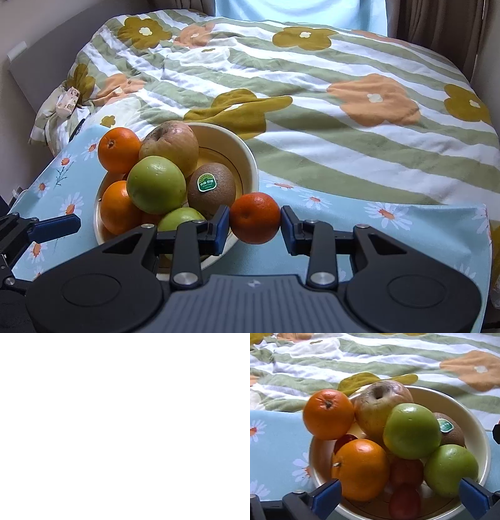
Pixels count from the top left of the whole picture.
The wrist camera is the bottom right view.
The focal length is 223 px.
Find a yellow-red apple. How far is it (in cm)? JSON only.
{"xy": [379, 406], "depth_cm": 23.7}
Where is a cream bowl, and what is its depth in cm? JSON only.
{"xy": [482, 445], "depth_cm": 23.9}
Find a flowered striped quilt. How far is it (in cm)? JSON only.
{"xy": [391, 350], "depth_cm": 83.7}
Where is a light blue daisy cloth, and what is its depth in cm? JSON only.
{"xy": [254, 451], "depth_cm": 27.5}
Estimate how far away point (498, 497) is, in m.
0.101
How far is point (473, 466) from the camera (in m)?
0.197
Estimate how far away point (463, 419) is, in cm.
27.1
